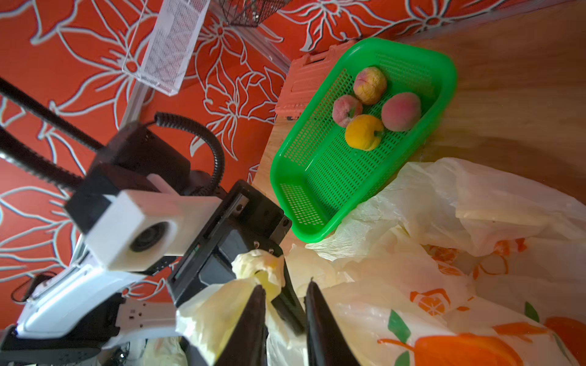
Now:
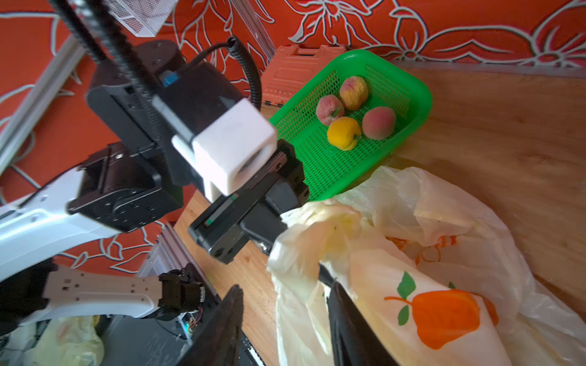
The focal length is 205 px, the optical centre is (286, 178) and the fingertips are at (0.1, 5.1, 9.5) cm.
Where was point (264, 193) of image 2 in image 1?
[216, 244]
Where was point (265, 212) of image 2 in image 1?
[218, 263]
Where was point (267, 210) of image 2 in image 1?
[220, 260]
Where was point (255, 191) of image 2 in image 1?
[211, 242]
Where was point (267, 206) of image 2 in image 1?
[219, 257]
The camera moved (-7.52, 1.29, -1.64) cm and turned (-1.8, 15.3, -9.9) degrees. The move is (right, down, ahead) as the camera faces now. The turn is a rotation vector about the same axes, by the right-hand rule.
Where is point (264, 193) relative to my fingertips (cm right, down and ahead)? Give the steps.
In image 1: (216, 244)
Lens distortion: small
With the camera's turn undone = (216, 244) rotated by (1.8, -15.3, 9.9) degrees = (136, 226)
Shift in x = 136 − 264 = -128 px
Pixels from centre = 136 − 286 = -150 px
Depth = (focal length × move right − pixels from centre × move ahead) ÷ shift = (205 × (-7.52) − (-150) × (-1.64)) ÷ (-128) = (-1541.6 − 246) ÷ (-128) = -1787.6 ÷ (-128) = 14.0 cm
Right of the camera = (x − centre x) × depth ÷ focal length = (264 − 286) × 14.0 ÷ 205 = -1.5 cm
Down from the camera = (y − centre y) × depth ÷ focal length = (193 − 178) × 14.0 ÷ 205 = 1.0 cm
From the fingertips = (right, down, depth) − fingertips = (-1.5, 1.0, 14.0) − (0.1, 5.1, 9.5) = (-1.6, -4.1, 4.5) cm
Would closing now pinch that exact spot? no
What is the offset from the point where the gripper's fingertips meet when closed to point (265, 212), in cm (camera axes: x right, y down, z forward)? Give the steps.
In image 1: (218, 263)
Lens distortion: small
With the camera's turn undone = (218, 263) rotated by (1.8, -15.3, 9.9) degrees = (135, 248)
Shift in x = 135 − 265 = -130 px
Pixels from centre = 135 − 286 = -151 px
Depth = (focal length × move right − pixels from centre × move ahead) ÷ shift = (205 × (-7.52) − (-151) × (-1.64)) ÷ (-130) = (-1541.6 − 247.64) ÷ (-130) = -1789.24 ÷ (-130) = 13.8 cm
Right of the camera ≈ -1.4 cm
Down from the camera ≈ 2.1 cm
From the fingertips = (right, down, depth) − fingertips = (-1.4, 2.1, 13.8) − (0.1, 5.1, 9.5) = (-1.5, -3.0, 4.3) cm
Would closing now pinch that exact spot? no
